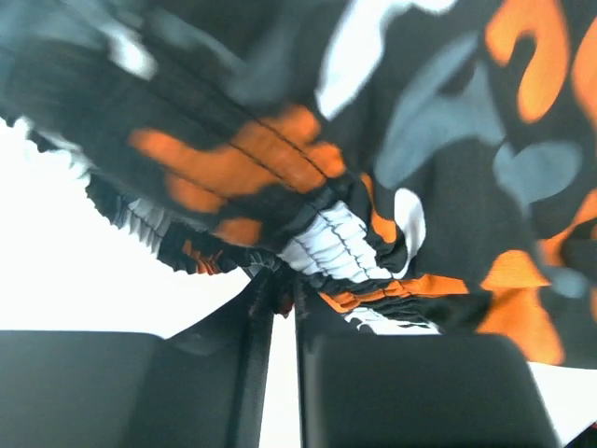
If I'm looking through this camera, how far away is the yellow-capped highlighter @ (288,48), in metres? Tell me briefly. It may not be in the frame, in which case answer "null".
null
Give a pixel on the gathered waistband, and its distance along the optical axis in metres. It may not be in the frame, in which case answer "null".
(317,251), 0.103 metres
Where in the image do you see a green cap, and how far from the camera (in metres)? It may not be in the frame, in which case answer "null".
null
